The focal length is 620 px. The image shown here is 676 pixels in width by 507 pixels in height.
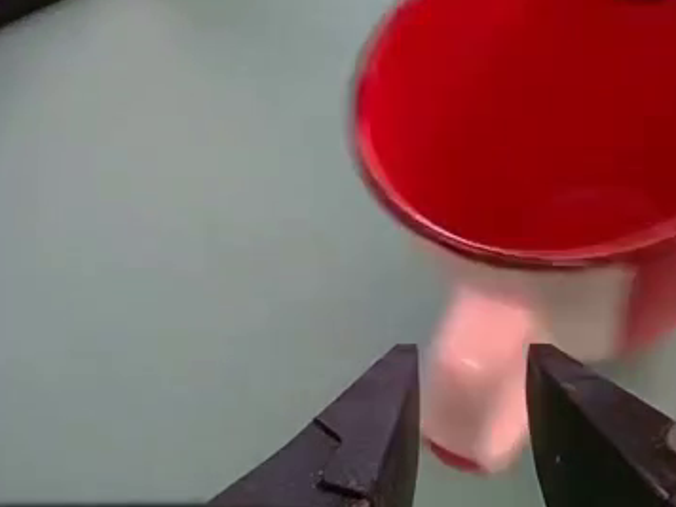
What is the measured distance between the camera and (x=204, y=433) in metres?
0.226

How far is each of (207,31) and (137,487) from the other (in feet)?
0.785

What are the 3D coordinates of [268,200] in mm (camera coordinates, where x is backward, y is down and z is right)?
(-273, -23, -28)

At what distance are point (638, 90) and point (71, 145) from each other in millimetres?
280

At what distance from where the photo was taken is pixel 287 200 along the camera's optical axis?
270mm

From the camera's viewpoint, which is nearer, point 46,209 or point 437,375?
point 437,375

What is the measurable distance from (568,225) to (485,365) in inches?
3.37

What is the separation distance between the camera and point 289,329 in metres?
0.237

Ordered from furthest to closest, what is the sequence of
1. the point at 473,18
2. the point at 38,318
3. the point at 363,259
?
1. the point at 38,318
2. the point at 363,259
3. the point at 473,18

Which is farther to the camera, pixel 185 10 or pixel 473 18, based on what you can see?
pixel 185 10

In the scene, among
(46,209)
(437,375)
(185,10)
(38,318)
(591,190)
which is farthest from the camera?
(185,10)

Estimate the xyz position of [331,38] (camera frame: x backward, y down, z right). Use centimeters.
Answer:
(-31.7, -10.7, -0.2)

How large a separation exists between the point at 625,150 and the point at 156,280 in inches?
7.54

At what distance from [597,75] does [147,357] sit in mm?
192

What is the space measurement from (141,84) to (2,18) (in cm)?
12.6

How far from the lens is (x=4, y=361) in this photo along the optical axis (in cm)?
27.4

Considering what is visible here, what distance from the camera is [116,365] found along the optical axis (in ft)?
0.834

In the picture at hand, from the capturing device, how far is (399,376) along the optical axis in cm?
8.9

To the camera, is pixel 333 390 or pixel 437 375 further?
pixel 333 390

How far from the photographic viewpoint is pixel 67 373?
26.0cm

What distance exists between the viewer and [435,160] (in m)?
0.152

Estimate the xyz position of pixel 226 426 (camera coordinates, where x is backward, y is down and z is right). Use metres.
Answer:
(-0.225, 0.061, -0.038)

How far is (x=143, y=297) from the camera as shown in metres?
0.268
